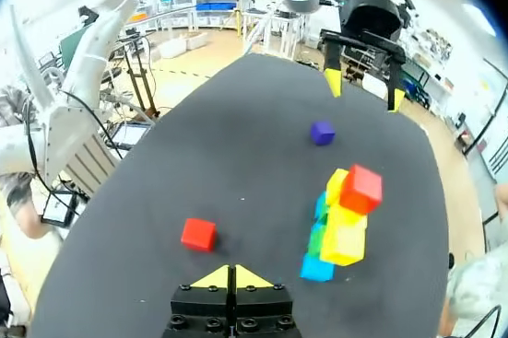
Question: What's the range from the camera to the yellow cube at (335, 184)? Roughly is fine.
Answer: 18 centimetres.

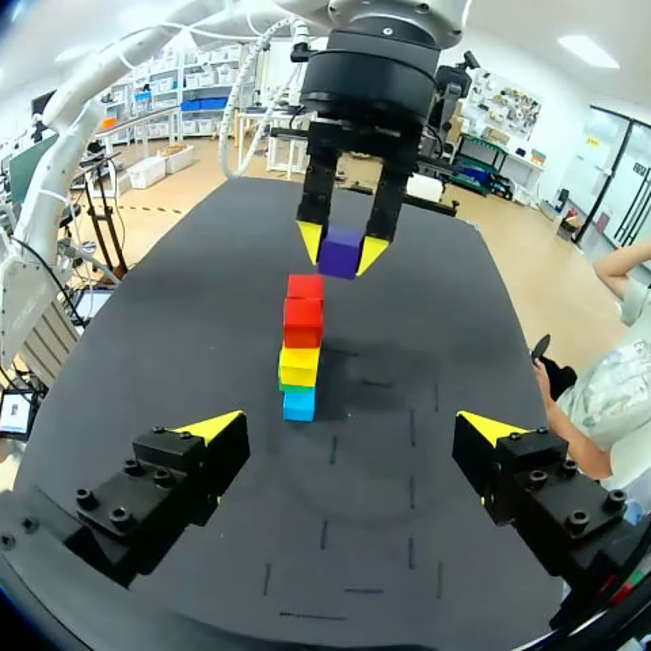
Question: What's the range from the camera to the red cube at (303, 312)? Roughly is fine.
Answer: 22 centimetres.

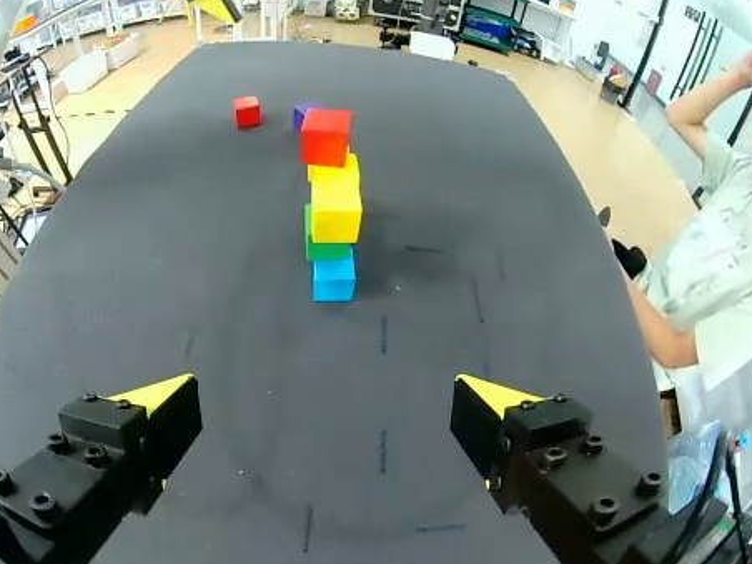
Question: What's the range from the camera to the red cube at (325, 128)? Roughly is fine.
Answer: 22 centimetres.

